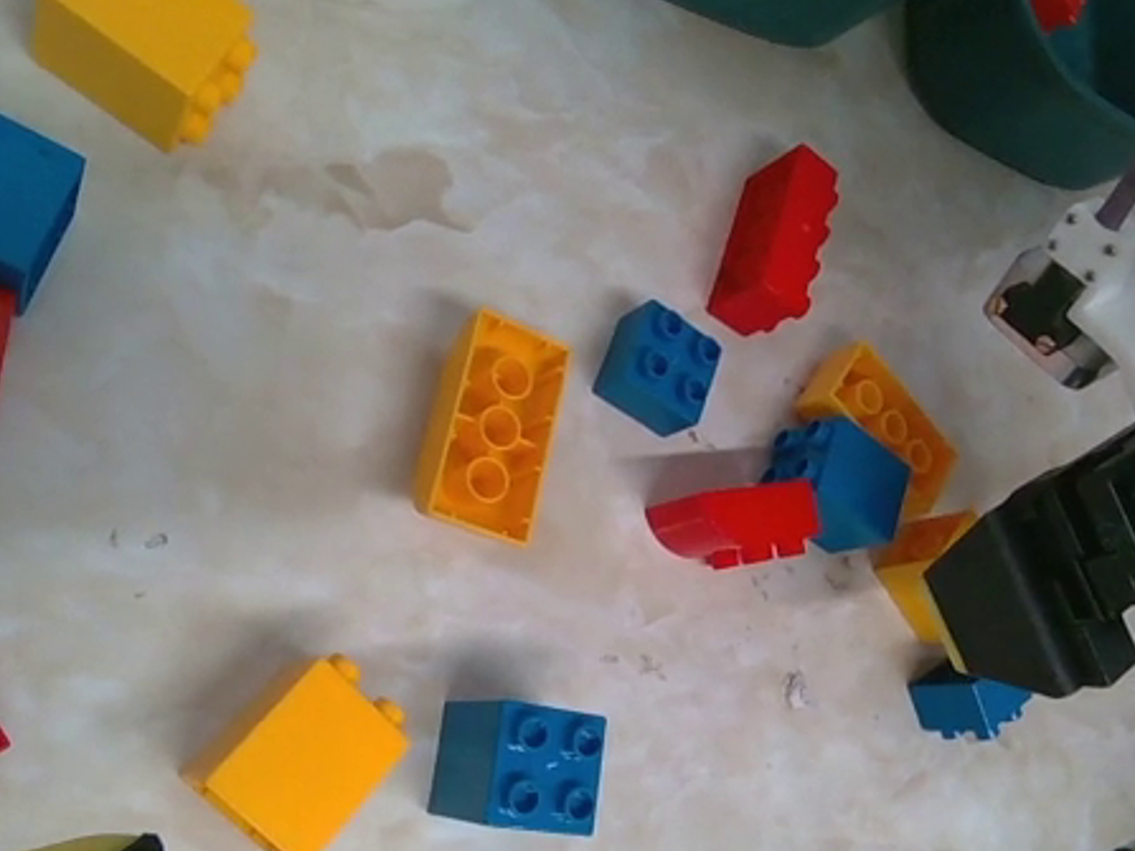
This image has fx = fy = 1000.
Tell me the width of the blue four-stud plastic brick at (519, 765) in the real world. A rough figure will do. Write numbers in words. three centimetres
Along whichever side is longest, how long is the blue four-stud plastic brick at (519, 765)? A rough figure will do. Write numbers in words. five centimetres
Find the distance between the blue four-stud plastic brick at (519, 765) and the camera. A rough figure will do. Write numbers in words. twenty-five centimetres
